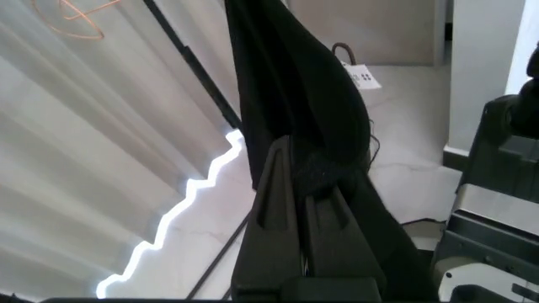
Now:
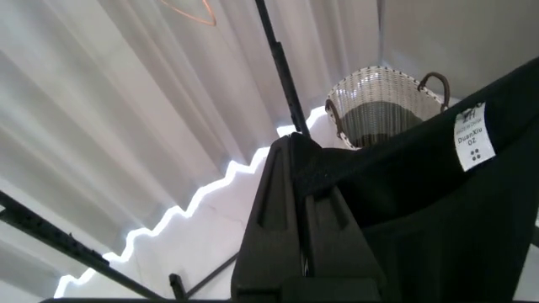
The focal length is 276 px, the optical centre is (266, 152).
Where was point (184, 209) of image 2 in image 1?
[152, 242]
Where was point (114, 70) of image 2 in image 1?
[31, 117]
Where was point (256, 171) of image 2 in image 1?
[216, 183]
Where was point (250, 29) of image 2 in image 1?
[167, 45]
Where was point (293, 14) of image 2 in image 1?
[206, 22]
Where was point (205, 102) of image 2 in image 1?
[142, 127]
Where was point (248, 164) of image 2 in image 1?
[206, 178]
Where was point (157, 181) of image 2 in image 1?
[113, 220]
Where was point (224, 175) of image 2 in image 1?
[185, 195]
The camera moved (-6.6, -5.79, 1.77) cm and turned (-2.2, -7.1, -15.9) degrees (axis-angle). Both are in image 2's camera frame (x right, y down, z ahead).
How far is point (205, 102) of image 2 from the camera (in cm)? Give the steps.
Match in image 1: (142, 127)
Lens distortion: small
With the camera's turn undone = (142, 127) rotated by (2.2, 7.1, 15.9) degrees = (192, 90)
Shift in x = 192 - 205 = -13 px
Pixels from centre = 192 - 266 = -74 px
Depth = (focal length * move right - pixels from centre * move ahead) / shift = (276 * (-6.6) - (-74) * 1.77) / (-13) = (-1821.6 - (-130.98)) / (-13) = -1690.62 / (-13) = 130.0 cm
